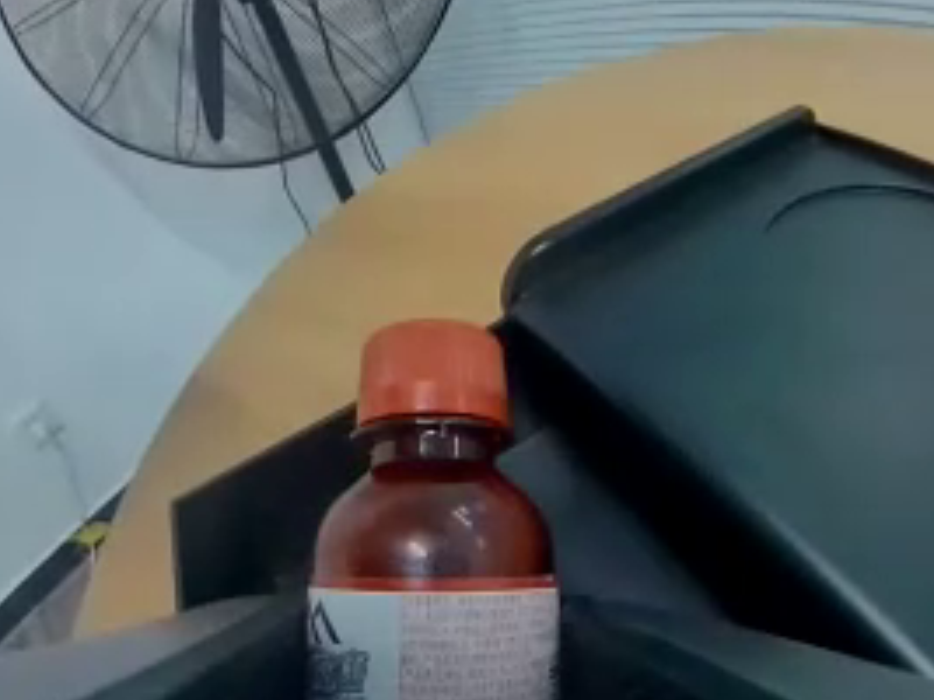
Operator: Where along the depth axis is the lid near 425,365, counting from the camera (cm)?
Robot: 10.0 cm
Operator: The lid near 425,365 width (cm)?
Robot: 1.8 cm
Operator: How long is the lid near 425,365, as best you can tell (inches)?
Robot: 1.1 in
